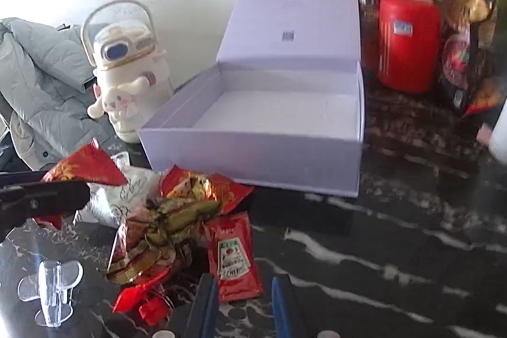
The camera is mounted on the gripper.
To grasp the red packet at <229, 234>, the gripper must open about 3.4 cm.
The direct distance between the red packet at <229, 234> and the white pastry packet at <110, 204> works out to 10.7 cm.
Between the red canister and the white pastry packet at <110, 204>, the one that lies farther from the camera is the red canister.
